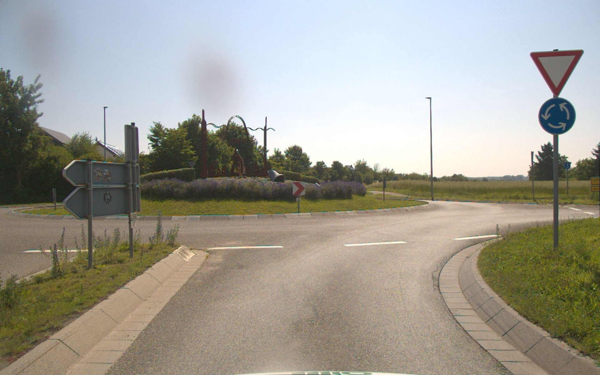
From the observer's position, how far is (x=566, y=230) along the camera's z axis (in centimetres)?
1213

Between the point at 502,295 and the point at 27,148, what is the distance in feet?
145

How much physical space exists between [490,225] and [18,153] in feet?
131

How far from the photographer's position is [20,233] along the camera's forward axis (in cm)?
1421

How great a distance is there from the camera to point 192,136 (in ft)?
191

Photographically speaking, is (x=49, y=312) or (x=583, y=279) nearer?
(x=49, y=312)

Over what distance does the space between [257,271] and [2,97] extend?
43.9 metres

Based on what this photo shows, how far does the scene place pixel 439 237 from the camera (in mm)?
12636

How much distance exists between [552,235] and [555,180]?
41600mm

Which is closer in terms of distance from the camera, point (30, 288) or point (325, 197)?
point (30, 288)

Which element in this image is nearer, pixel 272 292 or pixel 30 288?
pixel 30 288

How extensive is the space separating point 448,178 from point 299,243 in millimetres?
51209

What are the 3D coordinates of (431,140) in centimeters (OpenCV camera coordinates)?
(1066, -353, 4249)

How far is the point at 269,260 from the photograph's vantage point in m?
9.35

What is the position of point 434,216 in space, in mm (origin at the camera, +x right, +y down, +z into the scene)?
(4817, 1116, 18686)

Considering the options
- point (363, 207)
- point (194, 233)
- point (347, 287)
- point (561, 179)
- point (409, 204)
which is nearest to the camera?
point (347, 287)

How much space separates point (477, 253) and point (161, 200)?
15.6 m

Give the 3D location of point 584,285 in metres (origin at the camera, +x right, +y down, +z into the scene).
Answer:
(3.40, 1.17, 6.13)

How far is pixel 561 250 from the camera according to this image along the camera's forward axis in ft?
26.8

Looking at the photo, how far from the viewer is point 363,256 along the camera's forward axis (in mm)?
9980

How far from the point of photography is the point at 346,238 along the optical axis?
41.0ft

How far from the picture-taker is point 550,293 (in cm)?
559

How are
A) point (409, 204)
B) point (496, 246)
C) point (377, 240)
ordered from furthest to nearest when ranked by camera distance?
point (409, 204) → point (377, 240) → point (496, 246)
